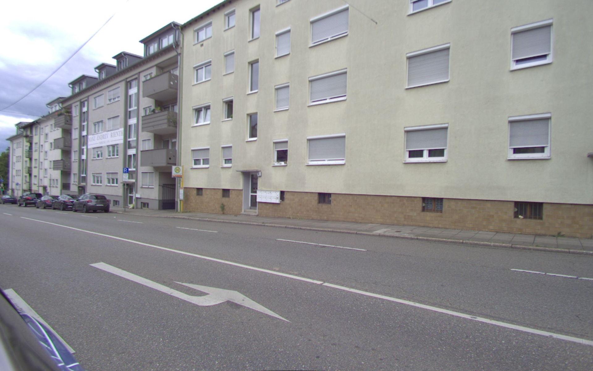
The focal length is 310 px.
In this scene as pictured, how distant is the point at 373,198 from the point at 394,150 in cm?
217

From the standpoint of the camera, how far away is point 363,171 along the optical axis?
13.5 meters

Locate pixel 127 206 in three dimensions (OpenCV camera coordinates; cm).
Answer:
(-1566, 208, 2926)

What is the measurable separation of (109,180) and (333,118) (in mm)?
26765

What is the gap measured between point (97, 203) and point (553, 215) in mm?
27642

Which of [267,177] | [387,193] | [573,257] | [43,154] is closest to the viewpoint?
[573,257]

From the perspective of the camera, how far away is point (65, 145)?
3875 centimetres

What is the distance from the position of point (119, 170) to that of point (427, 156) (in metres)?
28.2

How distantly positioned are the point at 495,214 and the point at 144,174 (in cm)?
2581

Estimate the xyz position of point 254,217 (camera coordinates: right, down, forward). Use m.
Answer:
(-2.11, 1.81, 17.58)

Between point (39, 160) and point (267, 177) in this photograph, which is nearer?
point (267, 177)

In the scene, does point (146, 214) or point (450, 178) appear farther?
point (146, 214)

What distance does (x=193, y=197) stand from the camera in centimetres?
2181

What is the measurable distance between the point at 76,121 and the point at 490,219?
4443cm

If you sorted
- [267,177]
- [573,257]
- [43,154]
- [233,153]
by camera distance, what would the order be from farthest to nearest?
1. [43,154]
2. [233,153]
3. [267,177]
4. [573,257]

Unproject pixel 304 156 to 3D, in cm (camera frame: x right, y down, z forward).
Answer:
(66, -136, 1556)

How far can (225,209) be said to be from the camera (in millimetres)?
19514

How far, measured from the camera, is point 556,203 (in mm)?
9478

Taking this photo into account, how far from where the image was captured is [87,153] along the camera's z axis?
3551 centimetres

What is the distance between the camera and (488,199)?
10.6 m

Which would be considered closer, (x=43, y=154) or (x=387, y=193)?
(x=387, y=193)

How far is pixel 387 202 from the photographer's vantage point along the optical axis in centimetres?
1285

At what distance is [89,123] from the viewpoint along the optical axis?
3520 cm
